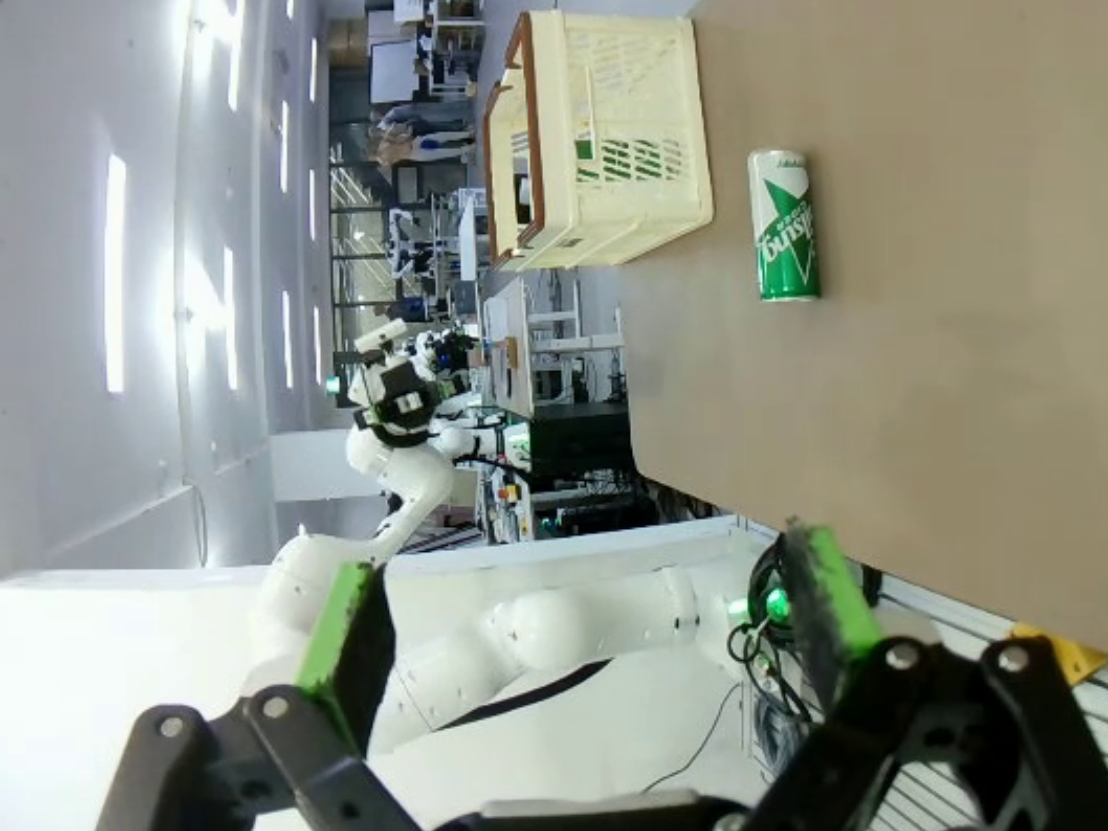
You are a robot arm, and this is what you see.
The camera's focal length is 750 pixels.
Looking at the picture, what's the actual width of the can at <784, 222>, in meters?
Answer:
0.053 m.
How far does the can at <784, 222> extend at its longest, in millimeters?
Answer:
126 mm.
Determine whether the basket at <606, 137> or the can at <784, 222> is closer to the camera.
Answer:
The can.
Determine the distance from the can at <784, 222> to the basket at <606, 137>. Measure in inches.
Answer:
10.3 in.
